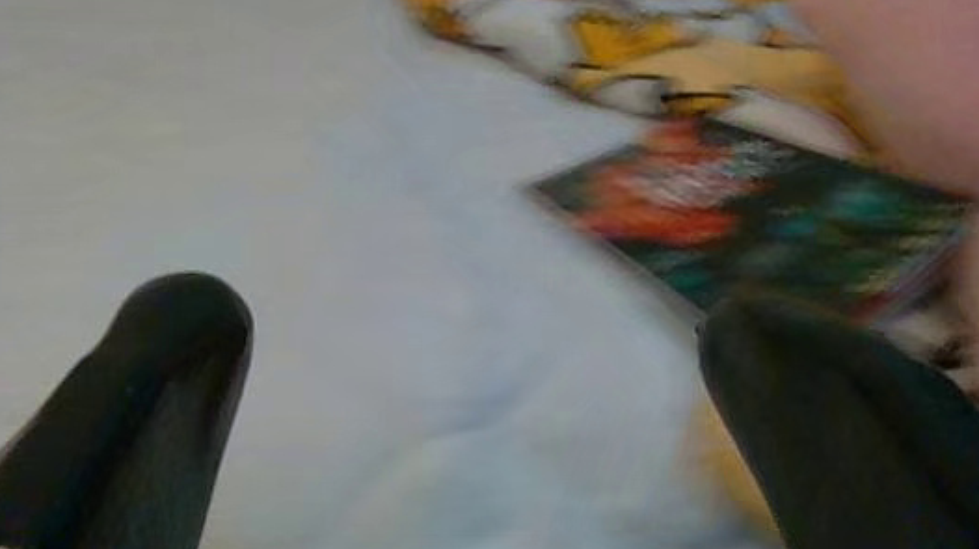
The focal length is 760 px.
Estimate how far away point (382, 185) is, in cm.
49.1
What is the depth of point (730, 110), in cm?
54.9
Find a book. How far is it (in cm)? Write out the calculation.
Position in the image: (717, 207)
Edge pixels: (563, 171), (933, 285)
Size in pixels = √((933 − 563)² + (285 − 171)²) = 387 px
Real size ≈ 21.6 cm
Depth = focal length × real size ÷ size in pixels = 760 × 21.6 ÷ 387 = 42.4 cm
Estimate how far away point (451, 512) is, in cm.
30.8
